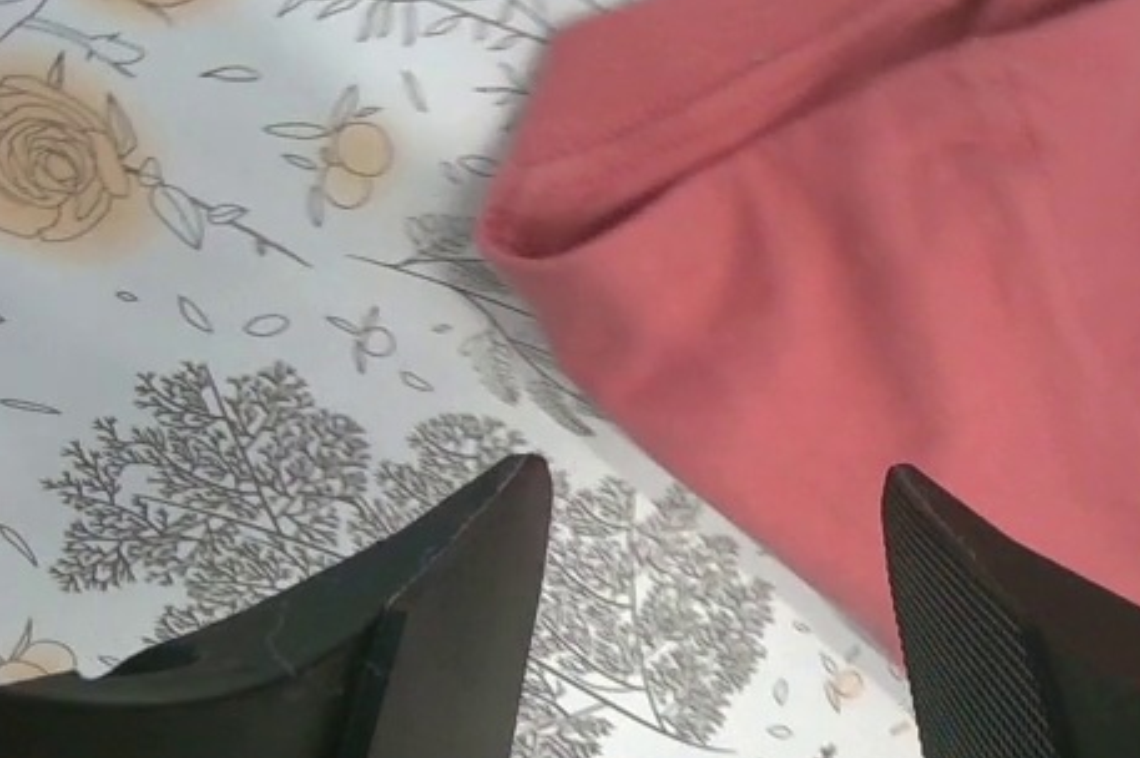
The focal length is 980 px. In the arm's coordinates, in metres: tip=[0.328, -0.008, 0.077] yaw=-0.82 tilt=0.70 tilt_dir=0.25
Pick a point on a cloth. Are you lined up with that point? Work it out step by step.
Cloth: at (1081, 180)
Spot straight below the gripper: (620, 397)
Error right in the image ≈ 0.108 m
Error up in the image ≈ 0.039 m
Image right, in the arm's axes = (cos(yaw), sin(yaw)) = (cos(-0.82), sin(-0.82)) = (0.682, -0.731)
Image up, in the arm's axes = (-sin(yaw), cos(yaw)) = (0.731, 0.682)
Move = error right * image right + error up * image up = 0.108 * (0.682, -0.731) + 0.039 * (0.731, 0.682) = (0.102, -0.052) m
Goal = tip + move = (0.328, -0.008) + (0.102, -0.052) = (0.430, -0.060) m
Length of the move = sqrt(0.102^2 + (-0.052)^2) = 0.114 m
Lined up (within 0.02 m)? 0.114 >= 0.02, so no
